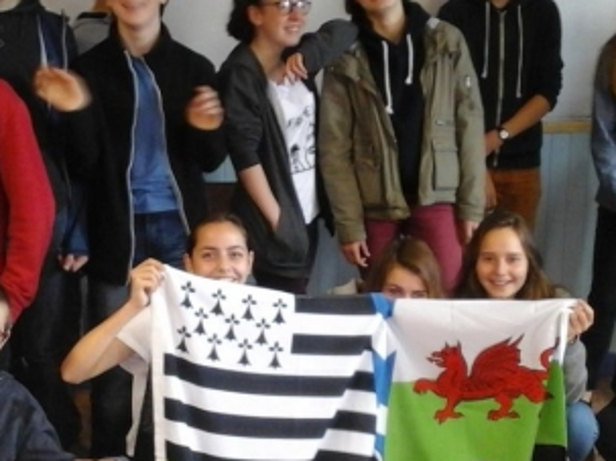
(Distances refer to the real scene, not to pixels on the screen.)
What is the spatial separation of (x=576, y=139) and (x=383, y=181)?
0.99m

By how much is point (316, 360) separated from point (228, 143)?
2.34 feet

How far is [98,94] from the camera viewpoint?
244 cm

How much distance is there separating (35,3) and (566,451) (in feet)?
5.85

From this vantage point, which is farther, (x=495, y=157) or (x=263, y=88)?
(x=495, y=157)

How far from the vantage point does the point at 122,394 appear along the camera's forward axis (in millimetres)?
2614

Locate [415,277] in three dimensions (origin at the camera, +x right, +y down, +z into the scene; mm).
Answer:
(275, 118, 2441)

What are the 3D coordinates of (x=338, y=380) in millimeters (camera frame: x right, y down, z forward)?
(68, 329, 2120)

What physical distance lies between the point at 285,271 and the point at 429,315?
2.03 feet

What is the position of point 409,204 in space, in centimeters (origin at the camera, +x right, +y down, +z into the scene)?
(31, -8, 286)

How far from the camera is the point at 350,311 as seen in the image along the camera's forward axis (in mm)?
2142

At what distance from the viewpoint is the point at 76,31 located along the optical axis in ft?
9.07

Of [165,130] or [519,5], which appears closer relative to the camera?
[165,130]

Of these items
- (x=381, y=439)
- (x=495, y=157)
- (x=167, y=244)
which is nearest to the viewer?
(x=381, y=439)

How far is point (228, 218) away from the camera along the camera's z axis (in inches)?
90.7

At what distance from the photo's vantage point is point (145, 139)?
2.48m

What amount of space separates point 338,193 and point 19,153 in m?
0.92

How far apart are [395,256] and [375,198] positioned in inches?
13.7

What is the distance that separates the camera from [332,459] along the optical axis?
2125mm

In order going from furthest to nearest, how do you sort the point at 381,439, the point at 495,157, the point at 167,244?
the point at 495,157 > the point at 167,244 > the point at 381,439

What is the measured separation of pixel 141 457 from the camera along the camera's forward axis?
7.04 ft

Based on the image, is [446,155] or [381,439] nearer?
[381,439]

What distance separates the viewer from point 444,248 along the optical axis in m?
2.86
